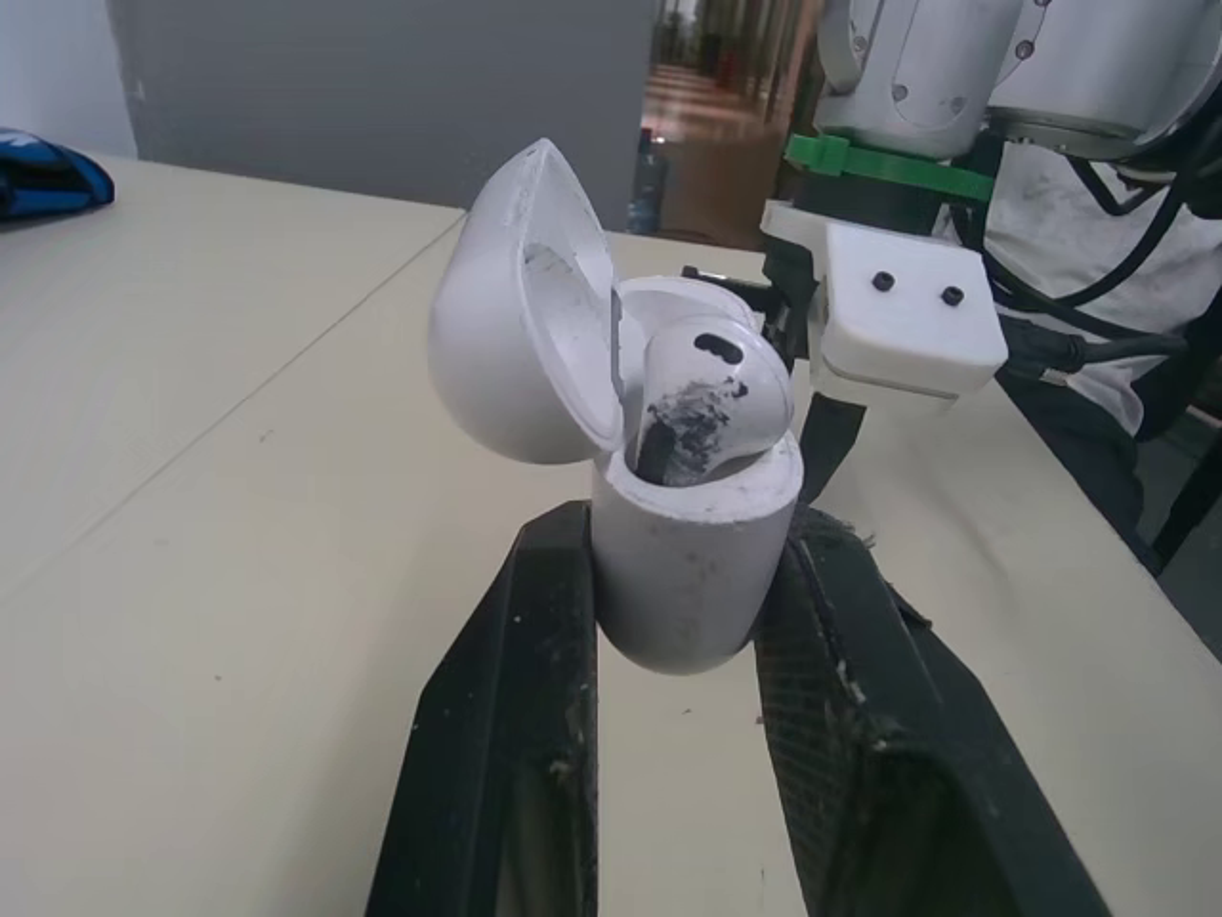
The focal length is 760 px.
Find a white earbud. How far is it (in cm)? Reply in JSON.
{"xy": [718, 396], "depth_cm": 6.7}
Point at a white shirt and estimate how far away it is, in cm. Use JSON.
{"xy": [1173, 291], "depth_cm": 92.5}
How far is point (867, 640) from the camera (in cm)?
6.4
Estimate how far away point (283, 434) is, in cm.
31.5
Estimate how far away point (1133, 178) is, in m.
0.250
